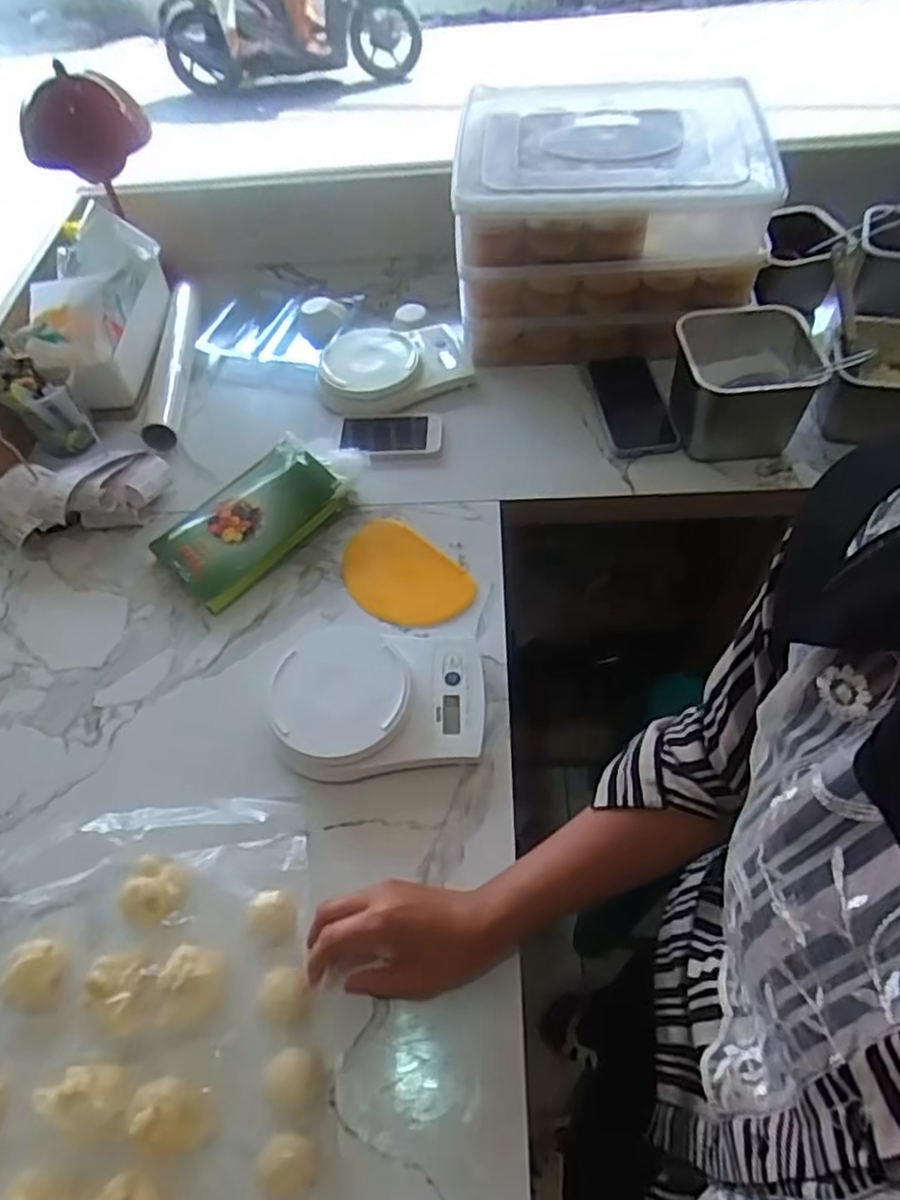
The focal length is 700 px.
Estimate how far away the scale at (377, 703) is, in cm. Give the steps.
Endpoints: (268, 703), (485, 703)
Actual size: about 19.3 cm
Size in the image = 485 - 268 = 217 px
Depth = focal length * actual size / size in the image = 700 * 19.3 / 217 = 62.3 cm
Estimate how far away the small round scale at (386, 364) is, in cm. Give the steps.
Endpoints: (316, 378), (470, 359)
Actual size: about 19.9 cm
Size in the image = sqrt((470 - 316)^2 + (378 - 359)^2) = 155 px
Depth = focal length * actual size / size in the image = 700 * 19.9 / 155 = 89.9 cm
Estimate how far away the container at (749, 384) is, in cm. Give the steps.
Endpoints: (671, 377), (829, 377)
Actual size: about 17.4 cm
Size in the image = 829 - 671 = 158 px
Depth = focal length * actual size / size in the image = 700 * 17.4 / 158 = 77.1 cm
